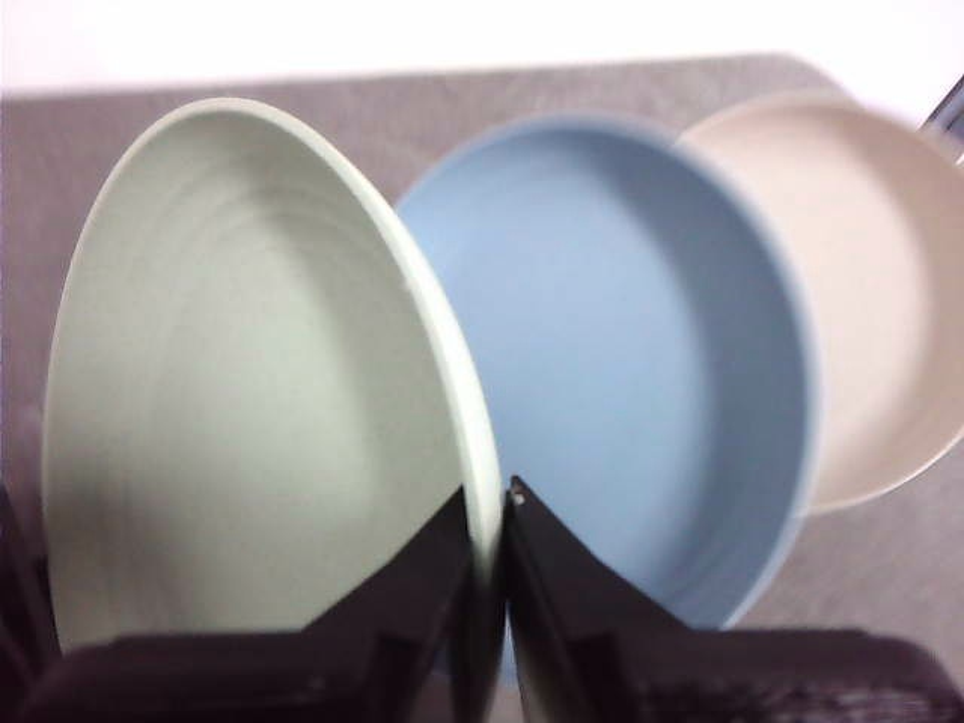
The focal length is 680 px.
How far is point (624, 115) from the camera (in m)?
0.62
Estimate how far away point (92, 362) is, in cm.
21.2
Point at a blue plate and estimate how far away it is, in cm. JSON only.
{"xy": [624, 297], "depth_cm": 24.7}
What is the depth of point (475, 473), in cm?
10.5
